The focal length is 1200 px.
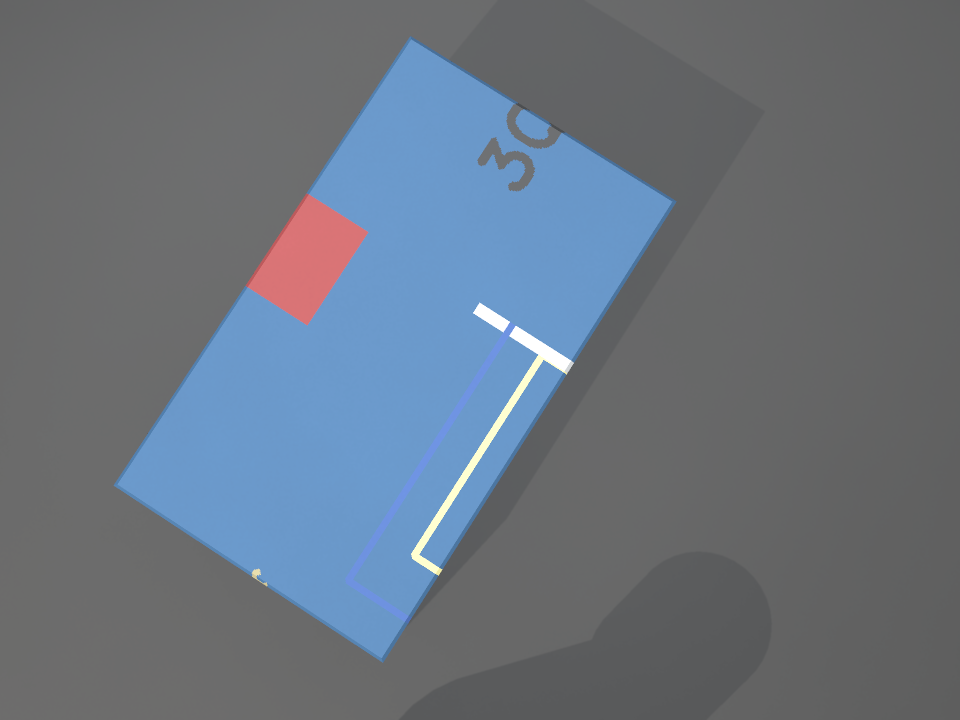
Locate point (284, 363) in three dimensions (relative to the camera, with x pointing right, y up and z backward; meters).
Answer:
(-0.043, -0.001, -0.267)

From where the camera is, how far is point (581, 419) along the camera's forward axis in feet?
1.010

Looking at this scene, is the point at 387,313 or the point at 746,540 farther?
the point at 746,540

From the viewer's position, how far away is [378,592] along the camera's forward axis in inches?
10.34

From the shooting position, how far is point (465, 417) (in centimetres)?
26.6

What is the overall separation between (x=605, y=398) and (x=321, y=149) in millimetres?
98

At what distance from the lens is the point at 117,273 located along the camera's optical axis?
313 millimetres

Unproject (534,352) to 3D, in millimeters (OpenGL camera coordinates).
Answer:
(12, 2, -267)

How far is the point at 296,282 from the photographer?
26.9 cm

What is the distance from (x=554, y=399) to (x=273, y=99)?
0.353 ft

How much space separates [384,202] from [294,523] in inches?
2.91

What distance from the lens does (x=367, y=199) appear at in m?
0.270

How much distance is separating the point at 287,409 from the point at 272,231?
6.5cm

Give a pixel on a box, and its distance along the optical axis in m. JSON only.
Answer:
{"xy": [395, 347], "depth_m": 0.267}

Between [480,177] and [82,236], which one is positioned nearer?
[480,177]

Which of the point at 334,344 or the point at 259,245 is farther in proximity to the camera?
the point at 259,245

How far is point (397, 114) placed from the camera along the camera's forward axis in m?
0.272

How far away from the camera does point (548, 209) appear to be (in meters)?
0.269
